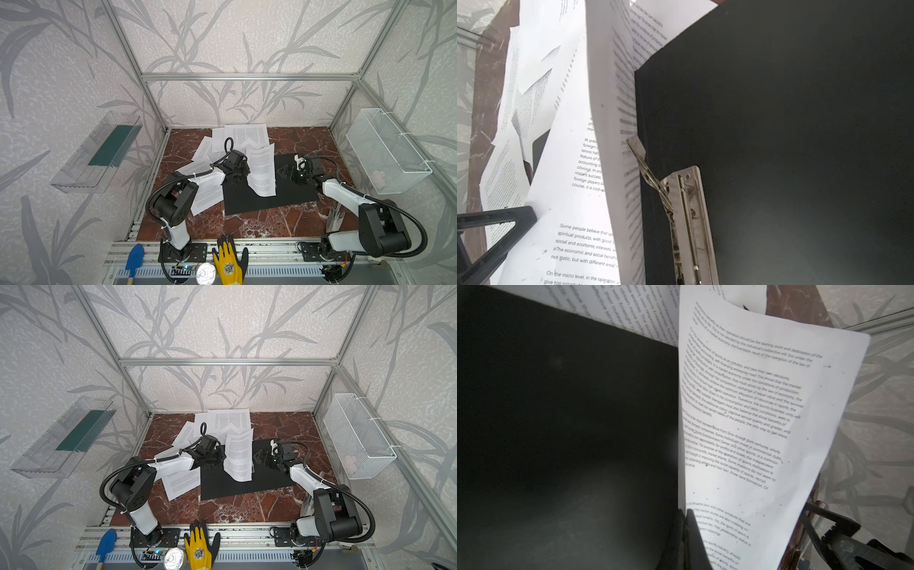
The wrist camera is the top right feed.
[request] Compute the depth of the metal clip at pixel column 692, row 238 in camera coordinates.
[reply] 17.2 cm
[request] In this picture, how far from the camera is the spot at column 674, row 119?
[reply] 21.1 cm
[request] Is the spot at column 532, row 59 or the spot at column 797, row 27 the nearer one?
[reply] the spot at column 797, row 27
